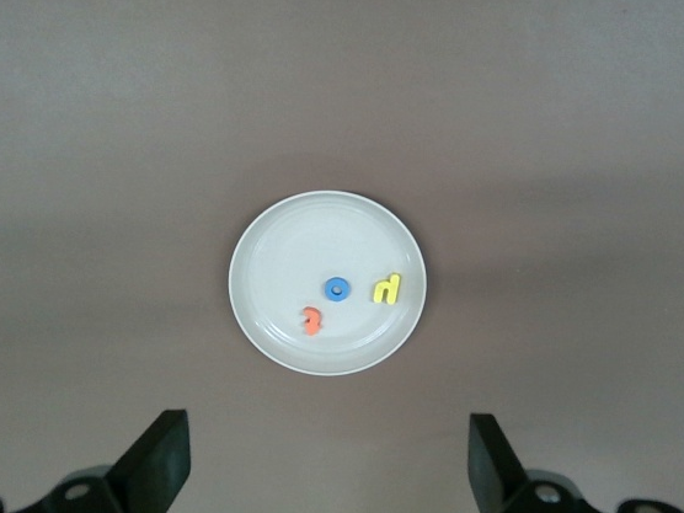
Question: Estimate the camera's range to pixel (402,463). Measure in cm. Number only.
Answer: 57.1

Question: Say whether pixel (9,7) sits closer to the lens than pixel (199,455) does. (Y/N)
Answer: Y.

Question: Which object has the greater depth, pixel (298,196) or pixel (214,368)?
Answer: pixel (214,368)

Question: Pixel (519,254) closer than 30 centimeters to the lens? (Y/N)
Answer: N.

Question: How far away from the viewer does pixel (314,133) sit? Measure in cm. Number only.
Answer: 45.9

